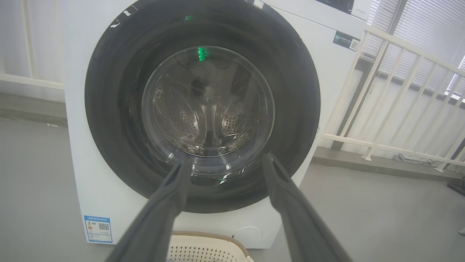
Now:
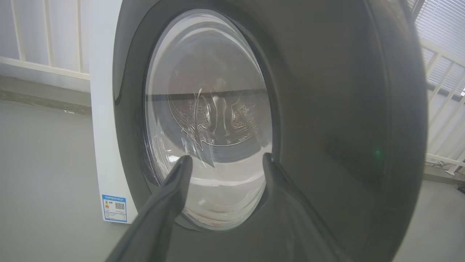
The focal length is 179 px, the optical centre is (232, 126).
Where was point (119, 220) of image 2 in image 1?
[104, 241]
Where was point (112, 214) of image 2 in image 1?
[96, 235]
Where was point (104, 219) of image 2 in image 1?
[88, 240]
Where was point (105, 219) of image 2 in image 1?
[89, 241]
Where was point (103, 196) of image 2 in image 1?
[85, 217]
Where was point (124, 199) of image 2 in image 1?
[108, 219]
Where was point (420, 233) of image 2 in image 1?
[414, 234]
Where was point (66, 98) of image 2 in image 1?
[49, 111]
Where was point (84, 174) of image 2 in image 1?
[66, 192]
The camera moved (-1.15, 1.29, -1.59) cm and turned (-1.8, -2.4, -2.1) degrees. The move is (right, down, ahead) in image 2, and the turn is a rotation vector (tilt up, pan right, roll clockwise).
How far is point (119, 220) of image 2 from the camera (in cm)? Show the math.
Match in image 1: (104, 241)
Lens distortion: too large to triangulate
Depth by eye ~ 52.8 cm
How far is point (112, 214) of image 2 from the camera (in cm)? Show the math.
Match in image 1: (96, 235)
Lens distortion: too large to triangulate
Depth by eye ~ 51.5 cm
